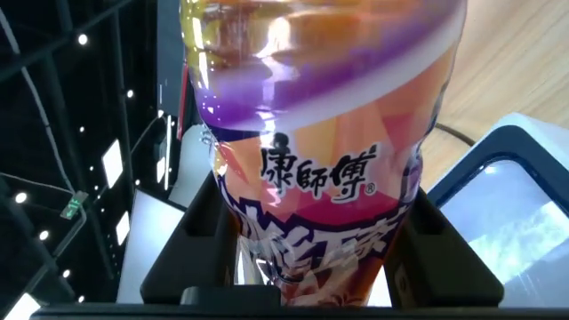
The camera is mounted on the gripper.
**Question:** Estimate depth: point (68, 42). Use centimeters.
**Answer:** 296.2 centimeters

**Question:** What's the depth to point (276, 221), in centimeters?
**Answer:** 7.6 centimeters

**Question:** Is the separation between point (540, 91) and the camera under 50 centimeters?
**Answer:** yes

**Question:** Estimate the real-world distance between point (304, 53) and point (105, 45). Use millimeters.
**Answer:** 4191 millimeters

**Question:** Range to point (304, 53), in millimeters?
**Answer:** 54 millimeters

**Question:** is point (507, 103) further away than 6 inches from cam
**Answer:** yes

